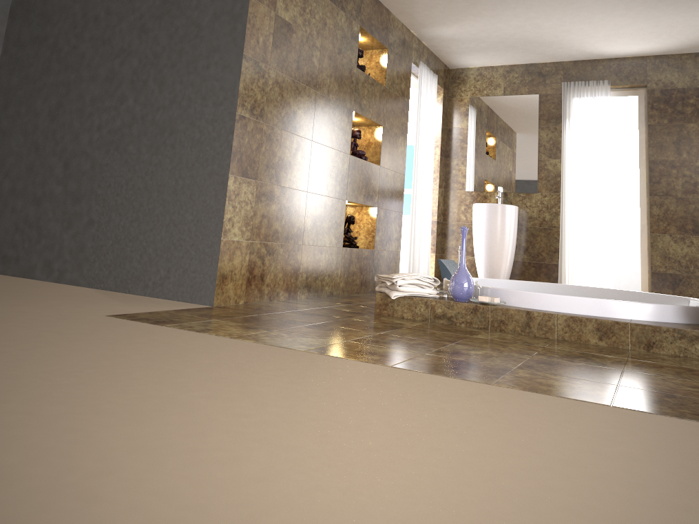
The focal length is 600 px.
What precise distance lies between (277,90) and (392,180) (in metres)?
1.97

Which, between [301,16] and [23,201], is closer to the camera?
[301,16]

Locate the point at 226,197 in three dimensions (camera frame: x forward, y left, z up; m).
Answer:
(3.32, 0.68, 0.35)

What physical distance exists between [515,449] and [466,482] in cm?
25

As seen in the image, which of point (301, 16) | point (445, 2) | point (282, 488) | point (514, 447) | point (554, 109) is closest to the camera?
point (282, 488)

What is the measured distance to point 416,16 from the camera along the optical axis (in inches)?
202

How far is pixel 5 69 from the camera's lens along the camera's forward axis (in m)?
4.29

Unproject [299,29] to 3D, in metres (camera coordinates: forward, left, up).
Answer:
(3.78, 0.34, 1.54)

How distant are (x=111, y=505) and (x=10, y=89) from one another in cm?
428

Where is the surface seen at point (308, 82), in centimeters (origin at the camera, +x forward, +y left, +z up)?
(395, 28, 122)

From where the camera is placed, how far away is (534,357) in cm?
251

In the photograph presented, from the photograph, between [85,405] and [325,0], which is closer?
[85,405]

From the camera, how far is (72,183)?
12.7ft

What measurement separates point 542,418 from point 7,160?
407 centimetres

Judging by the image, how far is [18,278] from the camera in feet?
13.1

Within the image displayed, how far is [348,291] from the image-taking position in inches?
188

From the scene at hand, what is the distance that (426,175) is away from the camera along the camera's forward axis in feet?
19.8

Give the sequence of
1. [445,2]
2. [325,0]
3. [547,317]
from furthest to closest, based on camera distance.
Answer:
[445,2], [325,0], [547,317]

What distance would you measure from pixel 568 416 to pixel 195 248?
2.31m

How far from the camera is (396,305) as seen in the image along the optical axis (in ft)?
11.6

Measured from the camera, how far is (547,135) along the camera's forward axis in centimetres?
620

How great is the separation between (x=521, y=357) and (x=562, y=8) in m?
3.54

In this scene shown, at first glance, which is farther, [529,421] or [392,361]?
[392,361]
